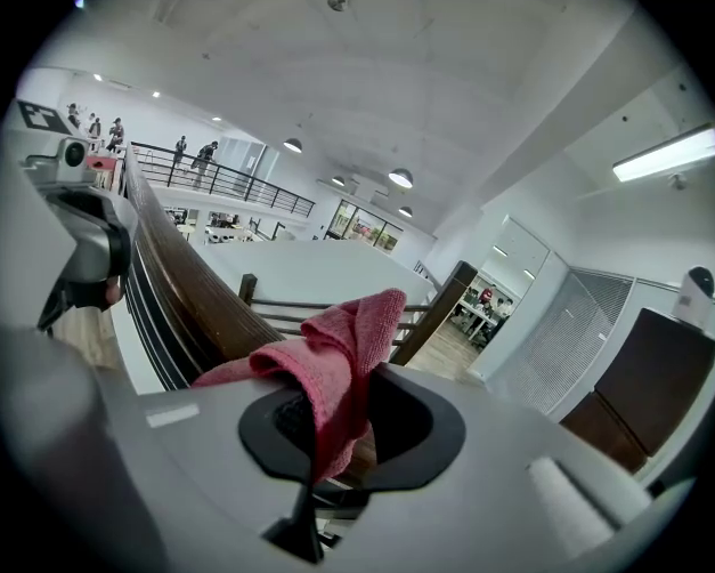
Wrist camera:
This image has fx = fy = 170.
Q: From this vantage point, how far off is the point at [465, 211]?
[A] 224 centimetres [B] 479 centimetres
A: A
Q: What depth would a depth sensor at the camera report for the point at [445, 153]?
[A] 127 centimetres [B] 267 centimetres [C] 185 centimetres
A: B
Q: How far are the point at [465, 211] and the point at [301, 280] from each other?
[A] 254 centimetres [B] 433 centimetres [C] 738 centimetres
A: A
